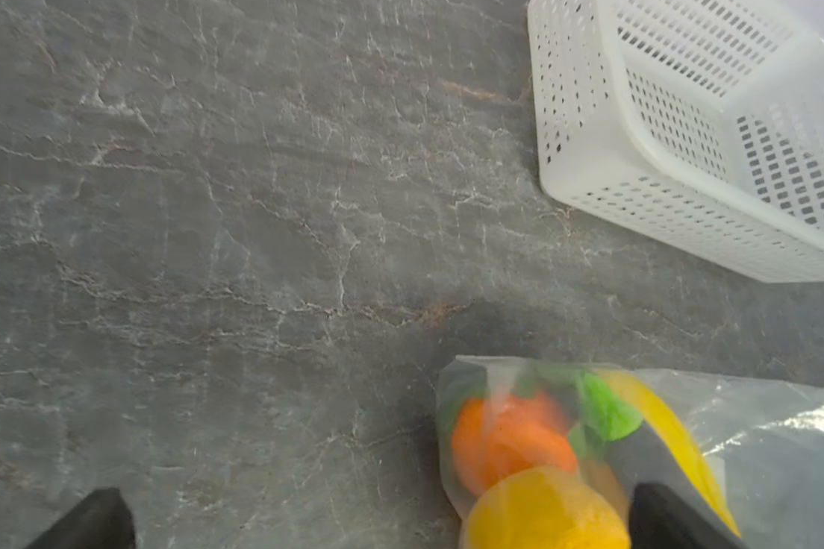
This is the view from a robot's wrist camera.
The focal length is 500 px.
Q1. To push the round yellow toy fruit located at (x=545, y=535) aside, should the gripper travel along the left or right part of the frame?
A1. right

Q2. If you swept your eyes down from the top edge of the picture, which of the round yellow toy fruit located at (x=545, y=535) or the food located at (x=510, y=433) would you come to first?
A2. the food

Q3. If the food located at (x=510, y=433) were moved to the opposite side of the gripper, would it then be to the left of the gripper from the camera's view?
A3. yes

